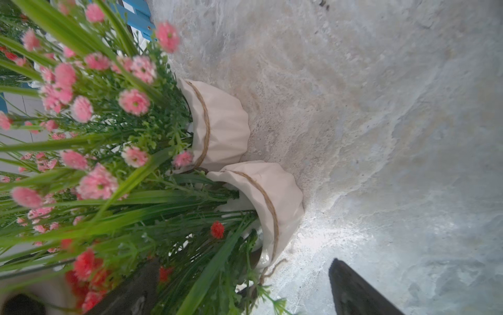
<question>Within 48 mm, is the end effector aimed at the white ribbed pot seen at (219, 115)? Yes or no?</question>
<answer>No.</answer>
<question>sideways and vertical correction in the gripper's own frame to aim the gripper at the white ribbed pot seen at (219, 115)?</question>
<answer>Left by 2 cm / up by 5 cm.</answer>
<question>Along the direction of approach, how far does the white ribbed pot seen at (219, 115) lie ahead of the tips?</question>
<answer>Approx. 10 cm.</answer>
